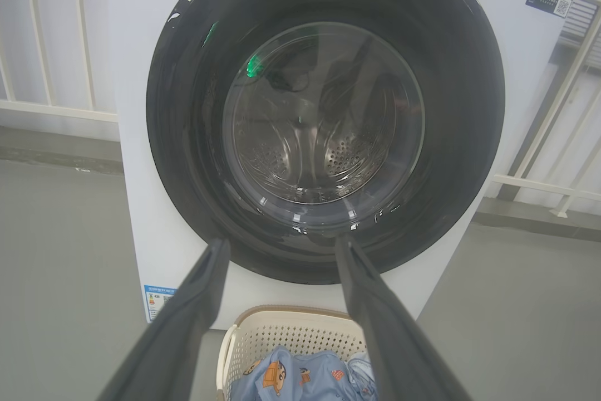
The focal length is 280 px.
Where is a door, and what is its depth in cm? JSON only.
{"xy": [185, 166], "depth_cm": 41.1}
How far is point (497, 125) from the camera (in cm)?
36.3
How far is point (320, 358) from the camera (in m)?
0.53
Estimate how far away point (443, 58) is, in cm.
33.9
